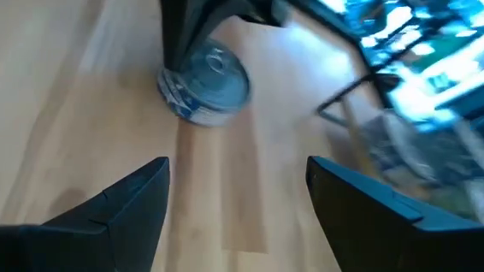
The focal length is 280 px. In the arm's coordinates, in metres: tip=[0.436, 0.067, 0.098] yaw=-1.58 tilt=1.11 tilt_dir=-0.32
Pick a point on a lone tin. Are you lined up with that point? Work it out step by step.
Lone tin: at (203, 85)
Where the gripper would land if lowered straight down: (148, 233)
Offset right in the image ≈ 0.021 m
Offset up in the image ≈ 0.120 m
Image right, in the arm's axes = (cos(yaw), sin(yaw)) = (cos(-1.58), sin(-1.58)) = (-0.009, -1.000)
Image up, in the arm's axes = (-sin(yaw), cos(yaw)) = (1.000, -0.009)
Move = offset right × image right + offset up × image up = 0.021 × (-0.009, -1.000) + 0.120 × (1.000, -0.009) = (0.120, -0.022) m
Goal = tip + move = (0.436, 0.067) + (0.120, -0.022) = (0.556, 0.045) m
Distance to move = √(0.120² + (-0.022)²) = 0.122 m
Lined up (within 0.02 m)? 0.122 ≥ 0.02, so no
